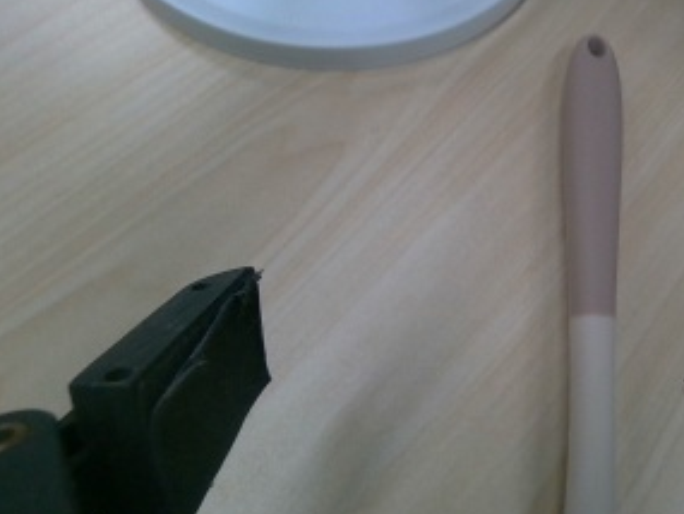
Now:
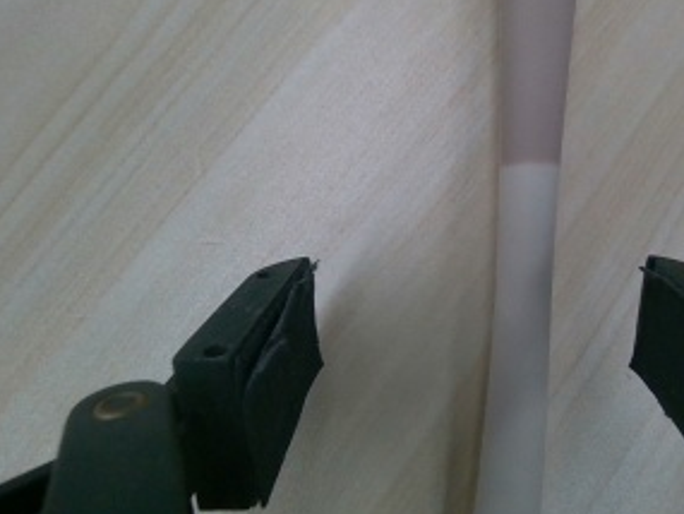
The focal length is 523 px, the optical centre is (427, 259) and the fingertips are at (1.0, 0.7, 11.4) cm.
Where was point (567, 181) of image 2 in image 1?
[622, 330]
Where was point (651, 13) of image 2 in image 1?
[674, 211]
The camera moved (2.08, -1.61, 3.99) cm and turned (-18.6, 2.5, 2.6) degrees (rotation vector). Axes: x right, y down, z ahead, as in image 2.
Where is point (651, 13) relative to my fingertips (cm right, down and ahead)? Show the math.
Same point in image 1: (674, 211)
Lens distortion: small, but the parallax is too slight for a reliable depth
Depth by eye ~ 15.1 cm
Right of the camera = (x - centre x) * depth / focal length = (651 - 427) * 15.1 / 523 = 6.5 cm
Down from the camera = (y - centre y) * depth / focal length = (13 - 259) * 15.1 / 523 = -7.1 cm
From the fingertips = (right, down, depth) - fingertips = (6.5, -7.1, 15.1) - (1.0, 0.7, 11.4) = (5.5, -7.8, 3.7) cm
Between the fingers? no
